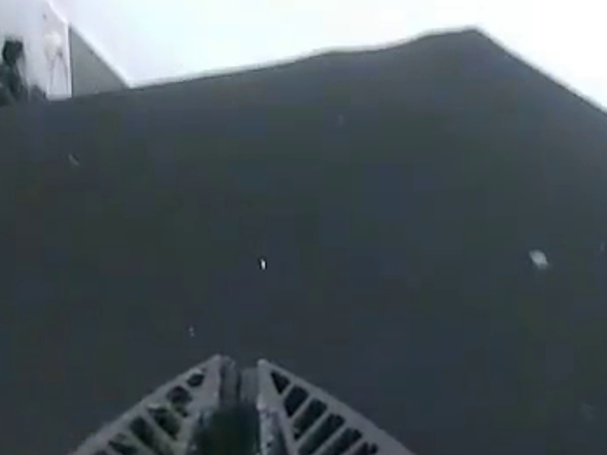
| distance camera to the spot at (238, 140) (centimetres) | 36.3 |
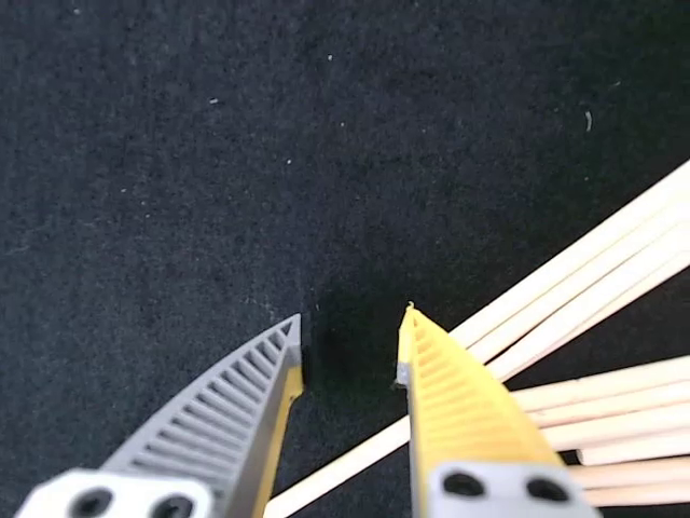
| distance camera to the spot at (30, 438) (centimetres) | 13.8 |
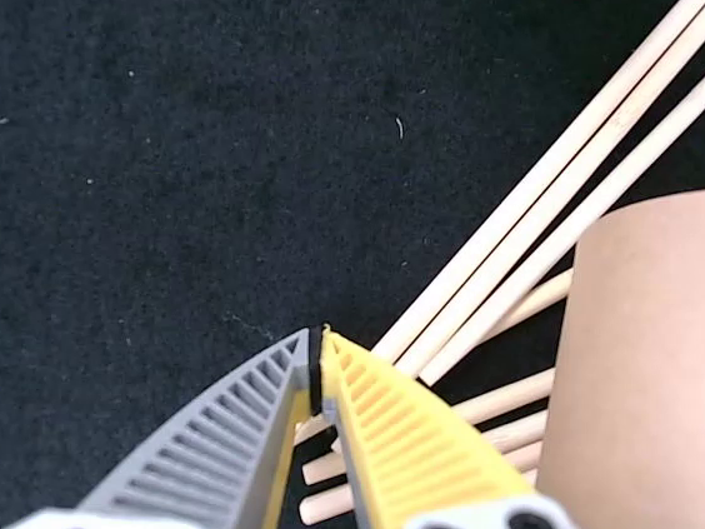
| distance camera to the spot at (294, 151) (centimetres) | 13.7 |
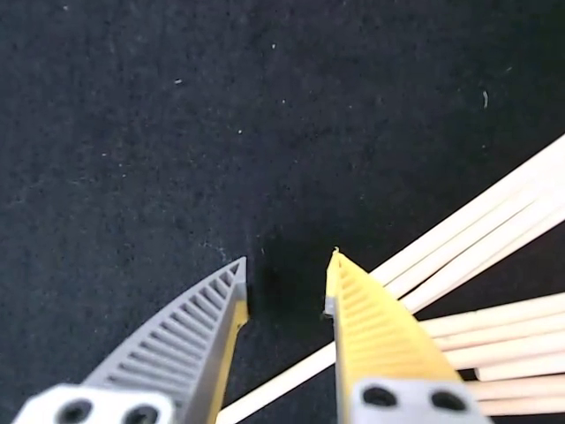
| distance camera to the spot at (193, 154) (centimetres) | 12.8 |
